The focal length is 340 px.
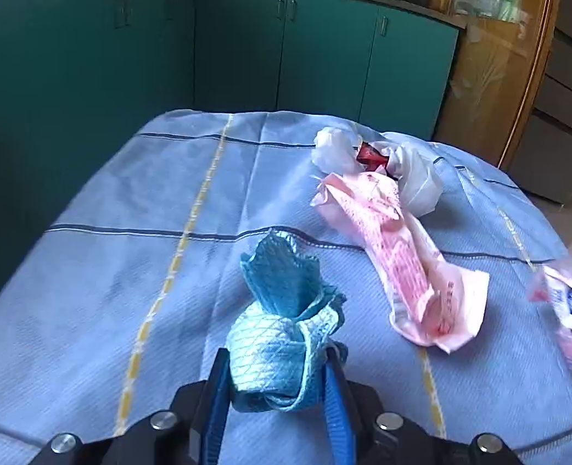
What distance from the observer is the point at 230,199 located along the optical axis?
0.920ft

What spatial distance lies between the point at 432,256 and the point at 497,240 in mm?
140

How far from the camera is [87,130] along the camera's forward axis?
711 millimetres

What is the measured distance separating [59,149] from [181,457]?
764 mm

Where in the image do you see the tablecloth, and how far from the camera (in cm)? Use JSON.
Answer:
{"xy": [96, 273], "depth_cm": 19.8}

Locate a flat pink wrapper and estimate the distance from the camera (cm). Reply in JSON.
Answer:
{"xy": [403, 262], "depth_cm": 16.2}

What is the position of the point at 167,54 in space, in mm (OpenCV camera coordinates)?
(-449, -713, 1133)

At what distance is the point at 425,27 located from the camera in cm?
132.7

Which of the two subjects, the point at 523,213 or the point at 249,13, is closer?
the point at 523,213

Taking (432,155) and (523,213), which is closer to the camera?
(523,213)

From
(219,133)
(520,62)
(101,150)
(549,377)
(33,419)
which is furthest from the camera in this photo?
(520,62)

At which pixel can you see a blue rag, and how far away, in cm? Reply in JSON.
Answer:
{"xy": [282, 339], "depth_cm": 11.2}

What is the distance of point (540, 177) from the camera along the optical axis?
5.130 ft

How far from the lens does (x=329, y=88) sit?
5.149ft

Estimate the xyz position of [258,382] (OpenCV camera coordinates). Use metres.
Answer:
(-0.009, 0.048, 0.101)

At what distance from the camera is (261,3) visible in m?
1.312

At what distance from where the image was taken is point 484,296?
0.184 meters

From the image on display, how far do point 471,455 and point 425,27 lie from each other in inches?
70.14

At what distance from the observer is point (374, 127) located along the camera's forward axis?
1683mm

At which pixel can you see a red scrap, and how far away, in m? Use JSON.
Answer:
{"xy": [370, 156], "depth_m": 0.263}

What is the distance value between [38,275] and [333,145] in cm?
23.3
